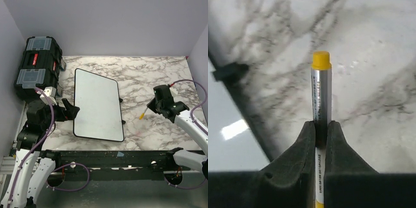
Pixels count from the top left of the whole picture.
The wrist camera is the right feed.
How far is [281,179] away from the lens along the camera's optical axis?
0.243 feet

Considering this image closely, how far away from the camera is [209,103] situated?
0.31 meters

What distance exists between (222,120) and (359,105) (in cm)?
16.2

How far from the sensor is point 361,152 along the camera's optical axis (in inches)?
10.87

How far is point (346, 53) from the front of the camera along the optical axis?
256mm

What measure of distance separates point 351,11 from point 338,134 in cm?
16.0

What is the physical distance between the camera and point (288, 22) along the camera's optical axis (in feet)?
0.92

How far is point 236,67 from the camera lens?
0.996ft

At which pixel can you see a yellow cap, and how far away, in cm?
[321, 60], 12.7 cm

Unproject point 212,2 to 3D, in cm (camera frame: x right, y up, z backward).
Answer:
(-12.6, 12.8, -32.5)

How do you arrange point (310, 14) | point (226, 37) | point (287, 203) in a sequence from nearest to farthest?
point (287, 203) < point (310, 14) < point (226, 37)

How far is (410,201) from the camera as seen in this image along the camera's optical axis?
32 mm

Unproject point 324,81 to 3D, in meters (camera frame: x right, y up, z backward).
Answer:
(0.007, 0.012, -0.132)

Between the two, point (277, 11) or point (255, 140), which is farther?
point (255, 140)

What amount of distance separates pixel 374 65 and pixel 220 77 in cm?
17.9

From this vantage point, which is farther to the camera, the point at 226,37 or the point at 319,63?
the point at 226,37

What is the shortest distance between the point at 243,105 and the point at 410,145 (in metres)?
0.21

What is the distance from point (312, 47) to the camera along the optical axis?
0.27 meters
